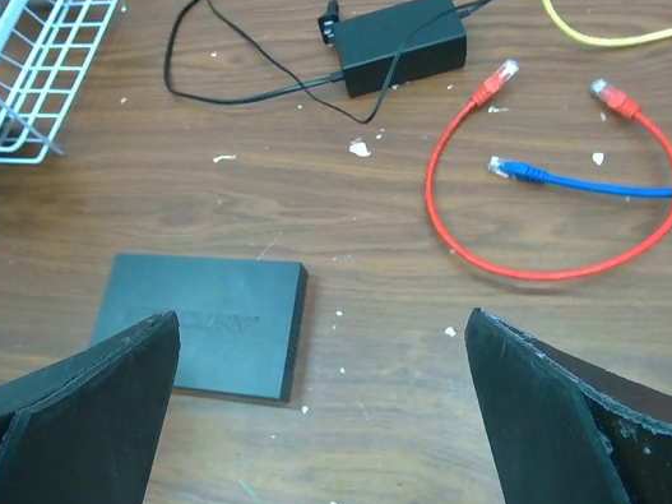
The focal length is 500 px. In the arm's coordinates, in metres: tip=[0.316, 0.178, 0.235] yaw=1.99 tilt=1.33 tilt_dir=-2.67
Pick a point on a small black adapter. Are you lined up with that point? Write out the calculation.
Small black adapter: at (367, 41)
Where the gripper would land if lowered straight down: (393, 425)
Gap right in the picture ≈ 0.002 m
Gap up in the picture ≈ 0.304 m
Picture right, in the arm's axes = (cos(yaw), sin(yaw)) = (cos(1.99), sin(1.99)) = (-0.407, 0.913)
Picture up, in the arm's axes = (-sin(yaw), cos(yaw)) = (-0.913, -0.407)
Move = gap right × picture right + gap up × picture up = 0.002 × (-0.407, 0.913) + 0.304 × (-0.913, -0.407) = (-0.278, -0.122) m
Target = tip + move = (0.316, 0.178) + (-0.278, -0.122) = (0.038, 0.056) m
Distance to move = √((-0.278)² + (-0.122)²) = 0.304 m
Lined up (within 0.02 m)? 0.304 ≥ 0.02, so no
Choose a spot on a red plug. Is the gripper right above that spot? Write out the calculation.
Red plug: at (602, 89)
Where the gripper would land if lowered straight down: (393, 425)
Gap right in the picture ≈ 0.181 m
Gap up in the picture ≈ 0.244 m
Picture right, in the arm's axes = (cos(yaw), sin(yaw)) = (cos(1.99), sin(1.99)) = (-0.407, 0.913)
Picture up, in the arm's axes = (-sin(yaw), cos(yaw)) = (-0.913, -0.407)
Move = gap right × picture right + gap up × picture up = 0.181 × (-0.407, 0.913) + 0.244 × (-0.913, -0.407) = (-0.296, 0.066) m
Target = tip + move = (0.316, 0.178) + (-0.296, 0.066) = (0.020, 0.244) m
Distance to move = √((-0.296)² + 0.066²) = 0.303 m
Lined up (within 0.02 m)? 0.303 ≥ 0.02, so no
